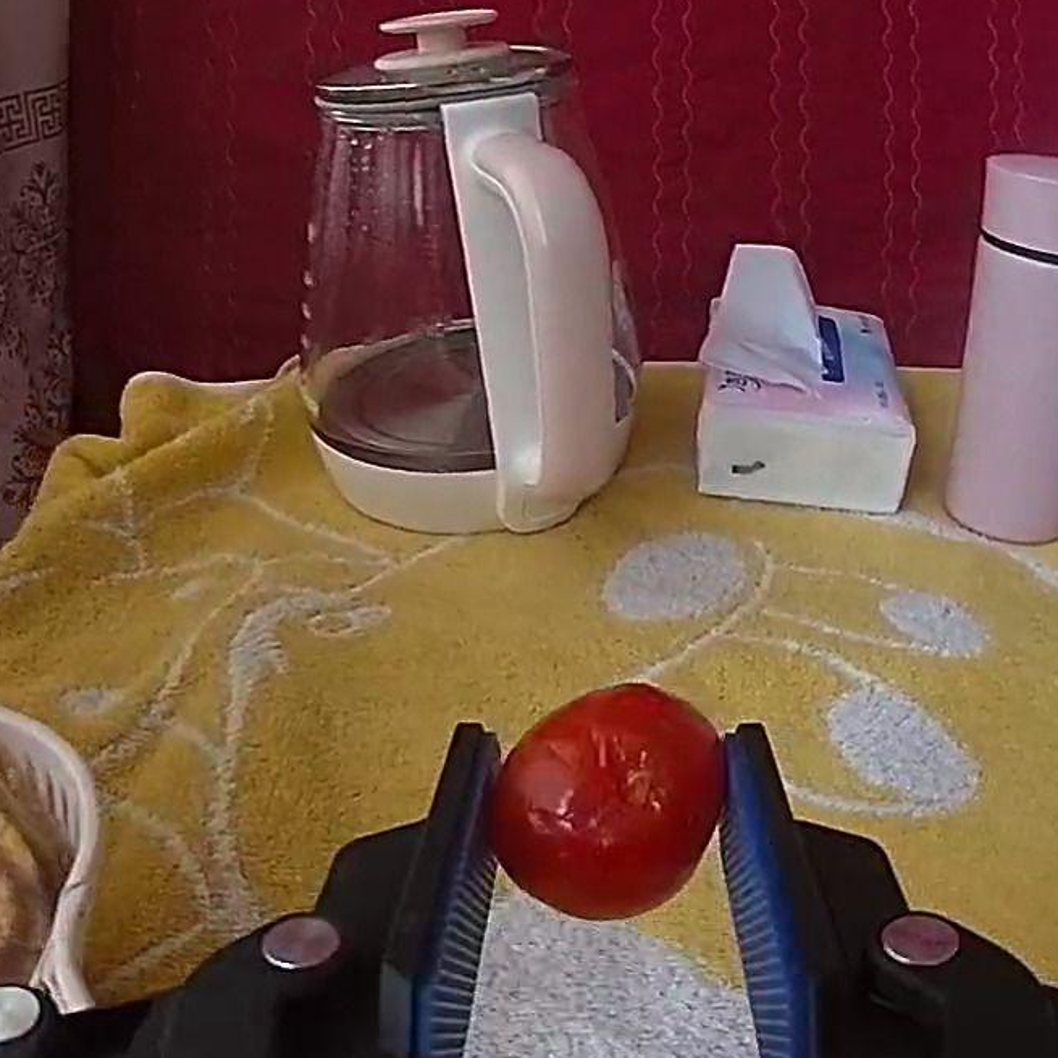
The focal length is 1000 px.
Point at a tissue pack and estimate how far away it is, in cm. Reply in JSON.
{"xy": [803, 404], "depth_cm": 41.4}
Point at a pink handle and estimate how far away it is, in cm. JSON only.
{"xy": [556, 325], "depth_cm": 32.4}
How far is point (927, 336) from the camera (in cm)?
85.1
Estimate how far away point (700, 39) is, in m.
0.785
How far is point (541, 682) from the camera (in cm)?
32.1
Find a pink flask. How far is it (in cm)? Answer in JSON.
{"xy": [1037, 348], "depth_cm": 37.1}
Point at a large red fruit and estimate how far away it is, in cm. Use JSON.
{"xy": [606, 800], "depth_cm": 10.6}
